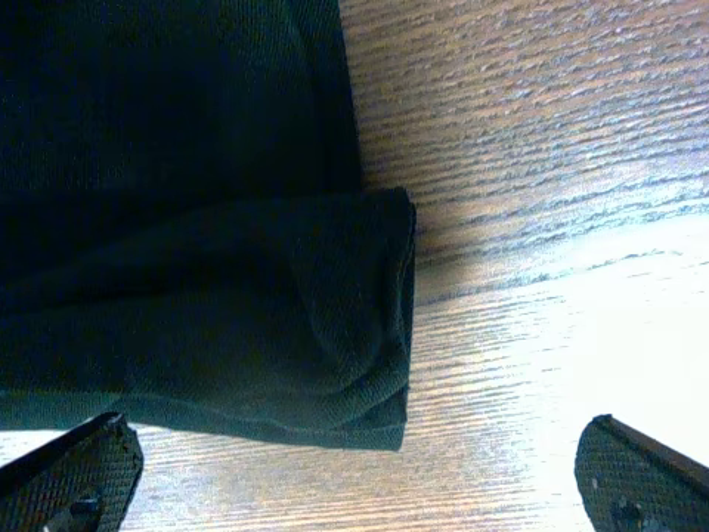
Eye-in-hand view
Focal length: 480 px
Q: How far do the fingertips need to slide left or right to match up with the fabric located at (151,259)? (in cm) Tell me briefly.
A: It's 5.6 centimeters to the left.
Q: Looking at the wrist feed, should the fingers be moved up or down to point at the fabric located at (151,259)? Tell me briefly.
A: Should be up.
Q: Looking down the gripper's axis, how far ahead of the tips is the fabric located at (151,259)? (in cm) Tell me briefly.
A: Something like 4.7 centimeters.
